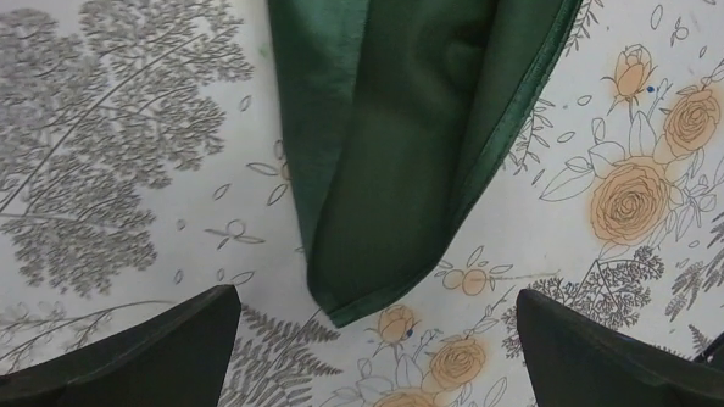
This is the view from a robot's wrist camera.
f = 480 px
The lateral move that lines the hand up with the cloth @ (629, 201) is 0.11 m right.
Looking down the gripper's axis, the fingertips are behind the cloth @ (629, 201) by 0.07 m.
